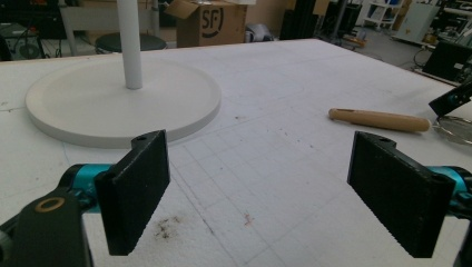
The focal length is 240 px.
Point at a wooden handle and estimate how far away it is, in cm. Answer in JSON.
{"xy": [387, 120], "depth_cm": 30.3}
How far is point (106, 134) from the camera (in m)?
0.213
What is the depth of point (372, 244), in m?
0.171
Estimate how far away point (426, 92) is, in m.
0.457
